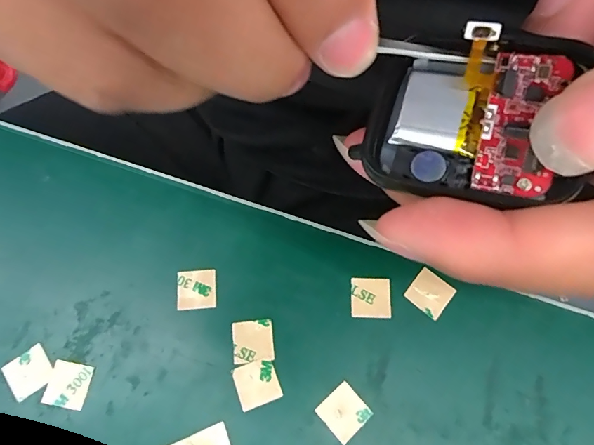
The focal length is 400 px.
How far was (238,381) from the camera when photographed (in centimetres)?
14.6

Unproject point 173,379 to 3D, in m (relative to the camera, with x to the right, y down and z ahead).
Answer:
(-0.046, 0.058, 0.147)

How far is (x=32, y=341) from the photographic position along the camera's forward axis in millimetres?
152

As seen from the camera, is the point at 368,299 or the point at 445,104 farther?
the point at 368,299

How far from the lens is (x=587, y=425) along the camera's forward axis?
0.459 feet

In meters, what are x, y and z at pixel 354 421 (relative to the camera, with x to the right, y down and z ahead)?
(0.020, 0.071, 0.142)

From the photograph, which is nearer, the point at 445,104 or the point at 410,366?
the point at 445,104

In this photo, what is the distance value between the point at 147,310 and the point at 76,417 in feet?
0.142

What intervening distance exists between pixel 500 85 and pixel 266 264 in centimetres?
10.7

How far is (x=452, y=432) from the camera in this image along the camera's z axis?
0.461 feet

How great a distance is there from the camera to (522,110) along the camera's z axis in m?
0.081

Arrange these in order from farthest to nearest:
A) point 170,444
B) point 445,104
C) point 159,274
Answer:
point 159,274
point 170,444
point 445,104

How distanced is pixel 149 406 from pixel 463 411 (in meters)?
0.114

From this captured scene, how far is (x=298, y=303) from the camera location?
0.156 m

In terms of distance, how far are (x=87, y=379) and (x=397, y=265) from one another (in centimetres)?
12.6

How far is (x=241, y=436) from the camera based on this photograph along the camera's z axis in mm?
141

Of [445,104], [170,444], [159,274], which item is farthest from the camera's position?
[159,274]

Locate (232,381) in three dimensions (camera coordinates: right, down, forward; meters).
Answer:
(-0.024, 0.059, 0.147)

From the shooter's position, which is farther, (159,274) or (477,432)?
(159,274)

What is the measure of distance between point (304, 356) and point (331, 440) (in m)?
0.029

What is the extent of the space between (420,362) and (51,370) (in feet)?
0.453

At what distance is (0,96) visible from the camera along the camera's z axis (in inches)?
41.79

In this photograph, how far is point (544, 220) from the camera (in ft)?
0.219
